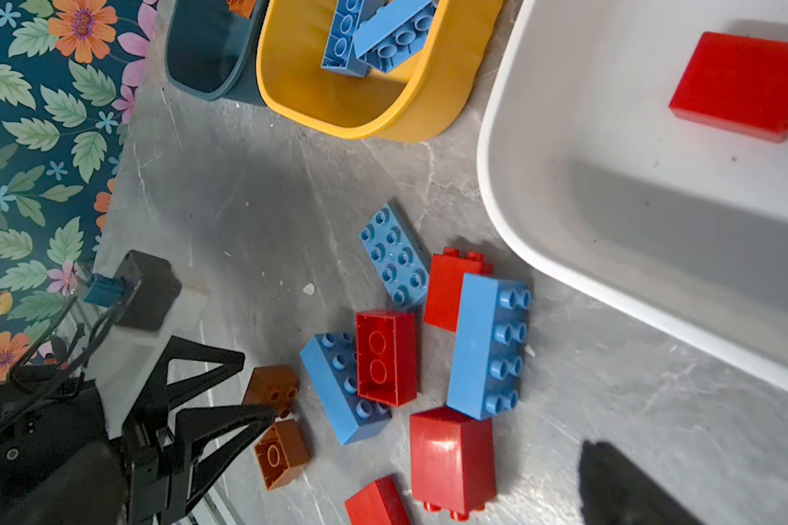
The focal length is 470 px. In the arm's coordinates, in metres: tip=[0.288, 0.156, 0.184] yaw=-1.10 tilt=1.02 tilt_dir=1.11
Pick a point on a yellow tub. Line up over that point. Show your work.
Yellow tub: pixel (404, 105)
Going straight down, the gripper lands at: (605, 406)
Offset right in the picture ~ -0.053 m
Offset up in the picture ~ 0.136 m
Picture right, in the arm's axes = (cos(yaw), sin(yaw)) = (cos(-1.10), sin(-1.10)) = (0.454, -0.891)
Picture up, in the arm's axes = (-sin(yaw), cos(yaw)) = (0.891, 0.454)
Move = offset right * picture right + offset up * picture up = -0.053 * (0.454, -0.891) + 0.136 * (0.891, 0.454) = (0.097, 0.109) m
Target = tip + move = (0.288, 0.156) + (0.097, 0.109) = (0.385, 0.265) m
Length of the move = sqrt(0.097**2 + 0.109**2) = 0.146 m
Already lined up (within 0.02 m)? 0.146 >= 0.02, so no
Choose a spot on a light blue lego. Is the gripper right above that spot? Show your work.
Light blue lego: pixel (358, 417)
Going straight down, the gripper lands at: (605, 406)
Offset right in the picture ~ -0.129 m
Offset up in the picture ~ -0.013 m
Picture right, in the arm's axes = (cos(yaw), sin(yaw)) = (cos(-1.10), sin(-1.10)) = (0.454, -0.891)
Picture up, in the arm's axes = (-sin(yaw), cos(yaw)) = (0.891, 0.454)
Move = offset right * picture right + offset up * picture up = -0.129 * (0.454, -0.891) + (-0.013) * (0.891, 0.454) = (-0.070, 0.109) m
Target = tip + move = (0.288, 0.156) + (-0.070, 0.109) = (0.218, 0.265) m
Length of the move = sqrt((-0.070)**2 + 0.109**2) = 0.130 m
Lined up (within 0.02 m)? 0.130 >= 0.02, so no
